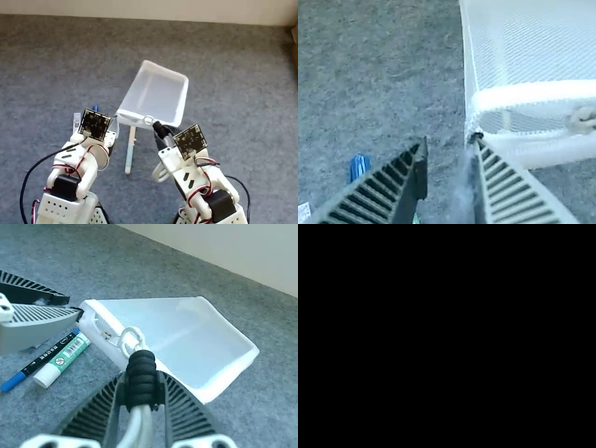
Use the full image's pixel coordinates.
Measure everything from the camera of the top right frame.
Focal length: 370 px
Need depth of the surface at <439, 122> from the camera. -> The depth is 25.5 cm.
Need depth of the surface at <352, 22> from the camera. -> The depth is 32.5 cm.
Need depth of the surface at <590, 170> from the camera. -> The depth is 22.6 cm.
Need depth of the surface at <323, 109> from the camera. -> The depth is 27.3 cm.
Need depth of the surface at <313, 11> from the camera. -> The depth is 34.0 cm.
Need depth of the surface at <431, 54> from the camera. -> The depth is 29.2 cm.
